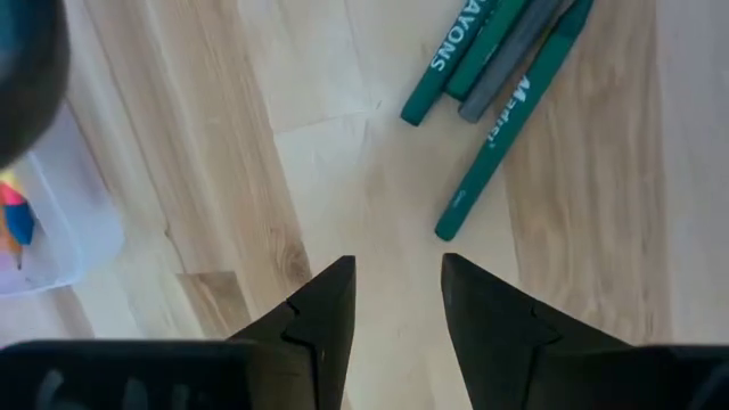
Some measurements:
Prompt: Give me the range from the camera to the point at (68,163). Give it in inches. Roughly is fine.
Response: Depth: 7 inches.

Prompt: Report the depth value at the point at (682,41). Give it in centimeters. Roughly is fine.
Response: Close to 10 centimeters.

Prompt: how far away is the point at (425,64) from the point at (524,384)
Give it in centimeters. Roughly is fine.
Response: Approximately 10 centimeters.

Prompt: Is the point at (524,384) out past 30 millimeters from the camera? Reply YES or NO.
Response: YES

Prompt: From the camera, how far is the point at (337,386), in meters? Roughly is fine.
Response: 0.08 meters from the camera.

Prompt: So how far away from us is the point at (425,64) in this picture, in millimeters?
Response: I'd estimate 127 millimeters.

